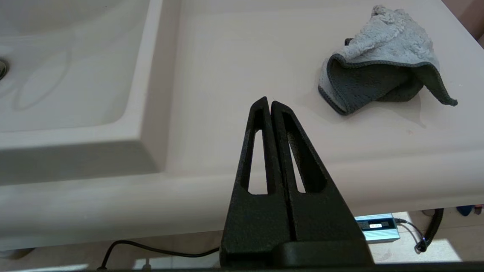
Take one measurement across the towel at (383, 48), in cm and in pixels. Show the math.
Physical size: about 9.4 cm
Endpoints: (380, 5), (388, 101)
Size in pixels = sqrt((388 - 380)^2 + (101 - 5)^2) = 96 px
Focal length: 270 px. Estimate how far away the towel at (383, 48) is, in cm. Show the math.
Depth = focal length * physical size / size in pixels = 270 * 9.4 / 96 = 26.4 cm
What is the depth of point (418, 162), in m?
0.25
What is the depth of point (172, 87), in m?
0.29
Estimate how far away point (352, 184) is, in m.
0.24
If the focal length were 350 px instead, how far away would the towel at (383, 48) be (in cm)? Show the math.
Depth = focal length * physical size / size in pixels = 350 * 9.4 / 96 = 34.3 cm
